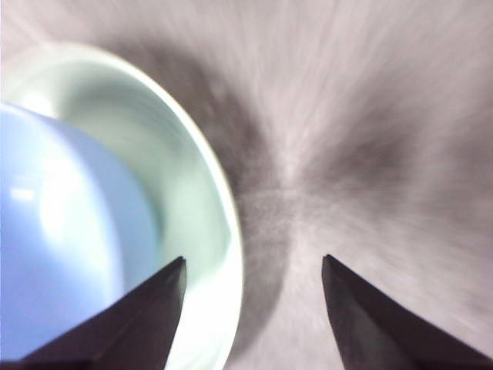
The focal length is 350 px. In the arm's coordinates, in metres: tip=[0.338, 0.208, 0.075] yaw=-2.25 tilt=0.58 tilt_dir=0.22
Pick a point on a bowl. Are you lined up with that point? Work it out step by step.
Bowl: at (53, 247)
Going straight down, the gripper lands at: (291, 248)
Offset right in the picture ≈ -0.123 m
Offset up in the picture ≈ -0.007 m
Picture right, in the arm's axes = (cos(yaw), sin(yaw)) = (cos(-2.25), sin(-2.25)) = (-0.628, -0.778)
Picture up, in the arm's axes = (-sin(yaw), cos(yaw)) = (0.778, -0.628)
Move = offset right × picture right + offset up × picture up = -0.123 × (-0.628, -0.778) + (-0.007) × (0.778, -0.628) = (0.072, 0.100) m
New position = tip + move = (0.338, 0.208) + (0.072, 0.100) = (0.410, 0.308) m
Length of the move = √(0.072² + 0.100²) = 0.123 m
Lined up (within 0.02 m)? 0.123 ≥ 0.02, so no
